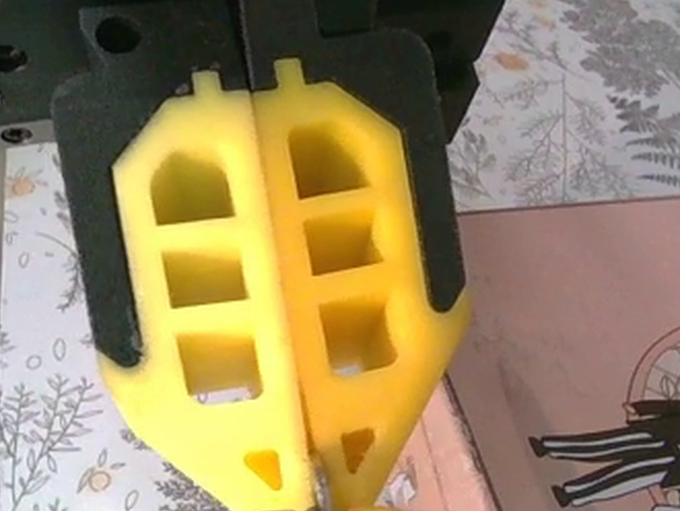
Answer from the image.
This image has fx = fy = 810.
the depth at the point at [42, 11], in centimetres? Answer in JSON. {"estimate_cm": 11.3}
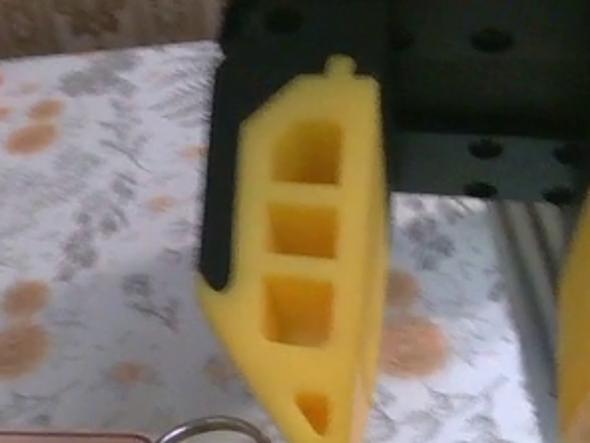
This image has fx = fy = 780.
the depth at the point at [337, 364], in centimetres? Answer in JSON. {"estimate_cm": 11.2}
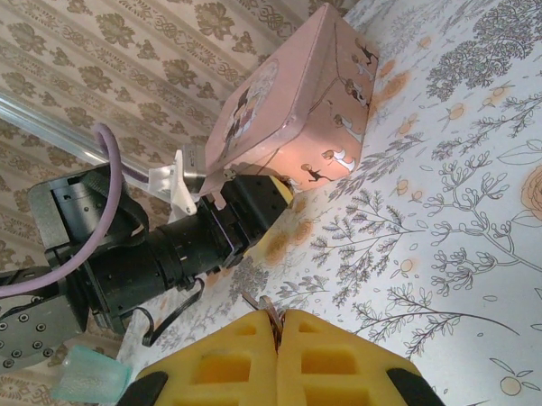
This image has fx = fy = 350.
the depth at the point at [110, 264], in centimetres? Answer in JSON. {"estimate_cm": 27.6}
